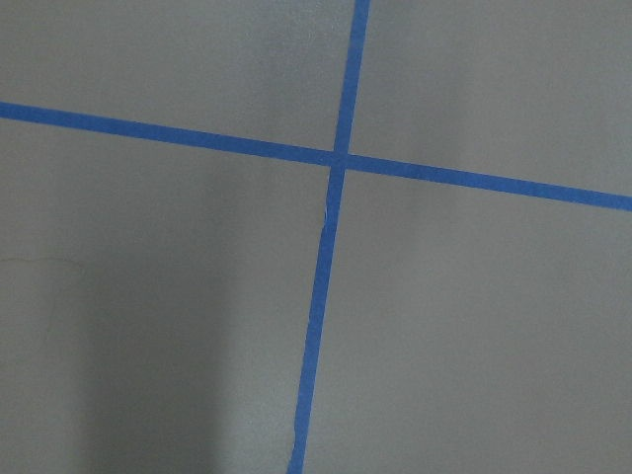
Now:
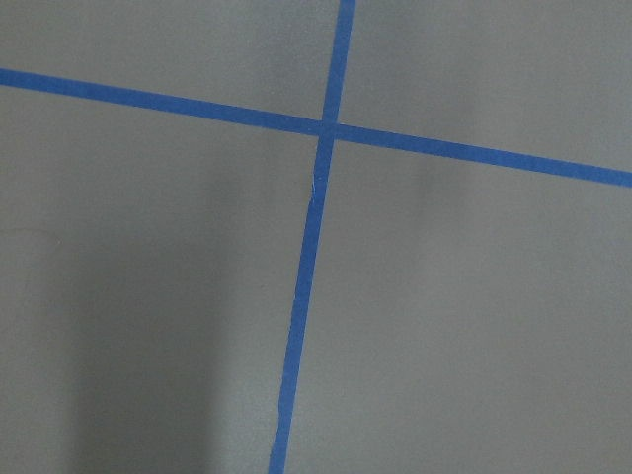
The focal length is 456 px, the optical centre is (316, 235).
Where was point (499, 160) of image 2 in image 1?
[501, 186]
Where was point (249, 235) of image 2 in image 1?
[265, 261]
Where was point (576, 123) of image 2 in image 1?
[574, 150]
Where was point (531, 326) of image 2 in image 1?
[535, 344]
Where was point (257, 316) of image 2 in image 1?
[273, 338]
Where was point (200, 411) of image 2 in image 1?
[220, 429]
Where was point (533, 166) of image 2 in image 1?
[535, 191]
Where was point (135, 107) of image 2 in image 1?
[157, 141]
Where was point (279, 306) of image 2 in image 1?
[294, 328]
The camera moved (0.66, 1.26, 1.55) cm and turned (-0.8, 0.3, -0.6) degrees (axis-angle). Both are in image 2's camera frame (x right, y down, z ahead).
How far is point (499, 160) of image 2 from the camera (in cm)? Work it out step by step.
Match in image 1: (501, 186)
Lens distortion: small
With the camera's turn undone = (501, 186) rotated by (0.8, -0.3, 0.6) degrees = (499, 182)
Disparity in y = 182 − 160 = 22 px
Pixels from centre = 182 − 235 = -53 px
Depth = (focal length × move down − pixels from centre × move ahead) ÷ disparity = (456 × 1.26 − (-53) × 1.55) ÷ 22 = (574.56 − (-82.15)) ÷ 22 = 656.71 ÷ 22 = 29.9 cm
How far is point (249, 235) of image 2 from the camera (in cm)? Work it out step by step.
Match in image 1: (265, 261)
Lens distortion: small
With the camera's turn undone = (265, 261) rotated by (0.8, -0.3, 0.6) degrees = (262, 254)
Disparity in y = 254 − 235 = 19 px
Pixels from centre = 254 − 235 = 19 px
Depth = (focal length × move down − pixels from centre × move ahead) ÷ disparity = (456 × 1.26 − 19 × 1.55) ÷ 19 = (574.56 − 29.45) ÷ 19 = 545.11 ÷ 19 = 28.7 cm
